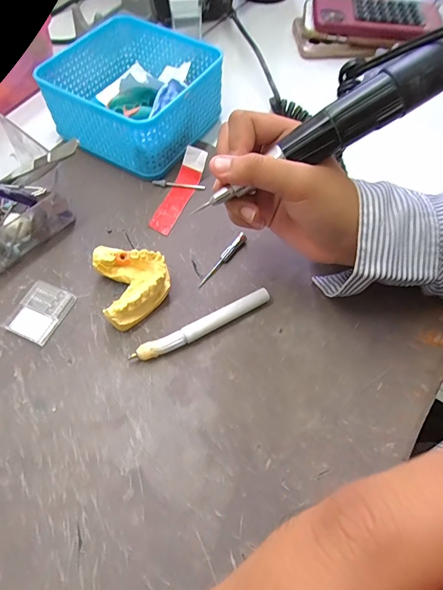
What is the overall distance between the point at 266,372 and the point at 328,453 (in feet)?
0.215

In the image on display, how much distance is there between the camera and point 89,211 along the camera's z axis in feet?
1.116

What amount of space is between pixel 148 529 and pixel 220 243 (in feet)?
0.701

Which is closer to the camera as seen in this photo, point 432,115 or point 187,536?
point 187,536

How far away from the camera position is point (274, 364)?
278mm

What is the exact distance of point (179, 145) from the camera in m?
0.357

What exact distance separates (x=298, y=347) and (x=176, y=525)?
14.1 centimetres

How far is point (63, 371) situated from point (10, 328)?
55mm

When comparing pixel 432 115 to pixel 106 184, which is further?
pixel 432 115

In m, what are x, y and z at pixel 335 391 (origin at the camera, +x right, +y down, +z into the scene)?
(0.080, 0.068, 0.271)

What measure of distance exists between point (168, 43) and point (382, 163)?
2.211ft

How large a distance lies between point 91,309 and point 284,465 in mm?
178

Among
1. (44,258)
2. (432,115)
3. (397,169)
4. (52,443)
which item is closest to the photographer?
(52,443)

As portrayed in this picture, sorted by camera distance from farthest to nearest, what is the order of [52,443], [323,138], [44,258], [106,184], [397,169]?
1. [397,169]
2. [106,184]
3. [44,258]
4. [52,443]
5. [323,138]

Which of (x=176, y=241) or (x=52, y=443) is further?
(x=176, y=241)

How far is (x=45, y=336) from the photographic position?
28.3 cm

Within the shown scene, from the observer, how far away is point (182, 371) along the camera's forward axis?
0.275 m

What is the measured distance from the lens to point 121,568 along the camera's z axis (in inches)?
8.64

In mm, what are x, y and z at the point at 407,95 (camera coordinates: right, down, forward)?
(104, -112, 215)

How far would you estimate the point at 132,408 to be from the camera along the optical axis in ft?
0.859

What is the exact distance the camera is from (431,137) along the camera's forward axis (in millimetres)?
758

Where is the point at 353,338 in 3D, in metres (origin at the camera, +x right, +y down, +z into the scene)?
(0.100, 0.033, 0.289)

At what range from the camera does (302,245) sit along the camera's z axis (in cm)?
27.3
